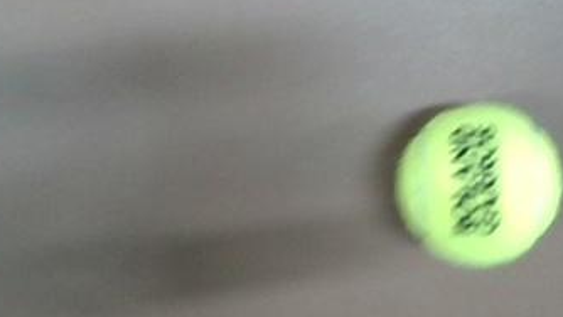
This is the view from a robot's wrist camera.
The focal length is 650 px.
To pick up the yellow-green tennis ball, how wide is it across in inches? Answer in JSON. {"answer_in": 2.6}
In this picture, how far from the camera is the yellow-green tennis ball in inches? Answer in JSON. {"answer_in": 10.1}
